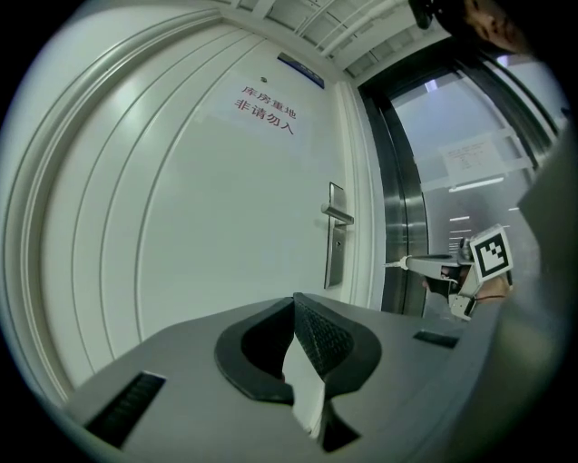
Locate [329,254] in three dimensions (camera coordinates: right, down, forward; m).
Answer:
(0.121, 0.069, 0.394)

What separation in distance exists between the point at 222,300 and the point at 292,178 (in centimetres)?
33.1

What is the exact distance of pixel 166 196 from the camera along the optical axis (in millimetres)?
200

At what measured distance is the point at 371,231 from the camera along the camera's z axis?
0.458 meters

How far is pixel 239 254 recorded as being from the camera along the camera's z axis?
0.869 feet

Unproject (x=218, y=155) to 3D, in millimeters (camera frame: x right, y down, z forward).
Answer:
(-154, -163, 255)

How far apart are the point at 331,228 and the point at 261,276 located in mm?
249

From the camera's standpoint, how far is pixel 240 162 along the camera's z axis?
28.0cm

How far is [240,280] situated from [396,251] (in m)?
0.674

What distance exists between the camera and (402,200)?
0.617m

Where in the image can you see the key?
(394, 264)

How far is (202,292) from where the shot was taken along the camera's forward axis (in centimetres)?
22.0

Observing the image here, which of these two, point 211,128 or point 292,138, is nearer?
point 211,128

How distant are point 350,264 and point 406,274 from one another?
16.61 inches

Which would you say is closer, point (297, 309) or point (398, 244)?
point (297, 309)

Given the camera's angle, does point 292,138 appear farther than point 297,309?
Yes

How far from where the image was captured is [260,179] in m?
0.304

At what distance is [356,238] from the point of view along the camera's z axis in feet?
1.425
